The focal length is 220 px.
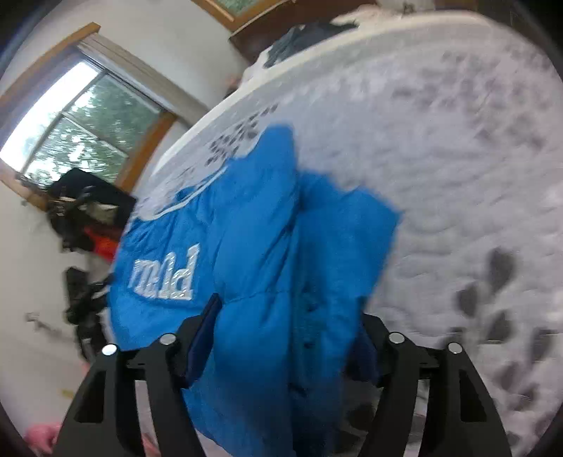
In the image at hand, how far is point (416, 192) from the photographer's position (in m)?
0.127

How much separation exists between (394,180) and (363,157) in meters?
0.039

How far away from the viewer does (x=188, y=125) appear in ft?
6.214

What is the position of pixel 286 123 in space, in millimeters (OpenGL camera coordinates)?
(7, 159, -269)

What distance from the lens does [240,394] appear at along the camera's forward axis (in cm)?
8.6

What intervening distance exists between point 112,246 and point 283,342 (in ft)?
4.943

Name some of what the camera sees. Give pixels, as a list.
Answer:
- window [70, 116]
- bed cover [457, 140]

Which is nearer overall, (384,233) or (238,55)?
(384,233)

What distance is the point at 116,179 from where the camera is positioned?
1431mm

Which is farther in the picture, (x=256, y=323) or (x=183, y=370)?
(x=256, y=323)

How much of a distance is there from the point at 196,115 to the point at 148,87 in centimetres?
62.9

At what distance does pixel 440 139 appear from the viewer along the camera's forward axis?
0.406ft

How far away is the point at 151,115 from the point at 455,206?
97.99 inches

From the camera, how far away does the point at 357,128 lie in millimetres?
183

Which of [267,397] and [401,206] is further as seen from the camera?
[401,206]

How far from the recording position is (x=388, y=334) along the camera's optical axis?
0.076 m

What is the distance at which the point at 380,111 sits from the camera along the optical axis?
17.3 centimetres

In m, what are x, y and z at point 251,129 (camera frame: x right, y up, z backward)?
(-0.051, 0.184, -0.330)
